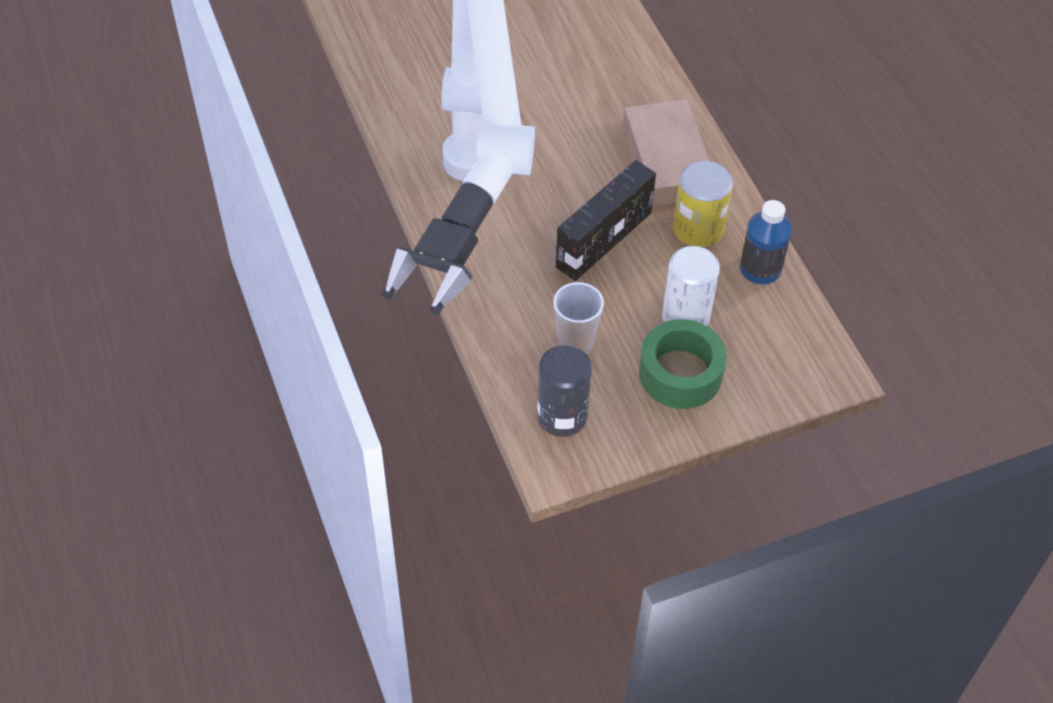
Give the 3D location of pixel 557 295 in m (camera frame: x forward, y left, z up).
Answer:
(1.998, -0.041, 0.073)

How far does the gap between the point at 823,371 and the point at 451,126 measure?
68.1 cm

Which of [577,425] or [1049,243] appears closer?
[577,425]

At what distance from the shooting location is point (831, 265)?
3016 millimetres

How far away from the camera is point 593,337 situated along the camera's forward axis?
202.9 cm

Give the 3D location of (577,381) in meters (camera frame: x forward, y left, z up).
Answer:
(1.889, -0.064, -0.037)

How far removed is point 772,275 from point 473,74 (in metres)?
0.500

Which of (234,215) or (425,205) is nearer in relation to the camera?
(425,205)

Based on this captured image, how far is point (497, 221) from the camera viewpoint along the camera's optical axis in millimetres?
2195

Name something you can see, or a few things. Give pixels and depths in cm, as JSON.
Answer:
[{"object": "can", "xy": [702, 203], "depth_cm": 208.9}]

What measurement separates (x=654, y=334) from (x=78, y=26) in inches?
75.66

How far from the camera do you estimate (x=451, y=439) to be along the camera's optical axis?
2769 millimetres

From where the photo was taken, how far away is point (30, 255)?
3.003m

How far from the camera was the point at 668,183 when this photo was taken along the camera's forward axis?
2.189 meters

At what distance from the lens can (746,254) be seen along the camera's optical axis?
6.916 feet

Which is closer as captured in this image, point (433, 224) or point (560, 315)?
point (433, 224)

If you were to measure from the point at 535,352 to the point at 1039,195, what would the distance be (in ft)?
5.015

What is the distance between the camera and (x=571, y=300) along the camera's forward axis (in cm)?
203.0
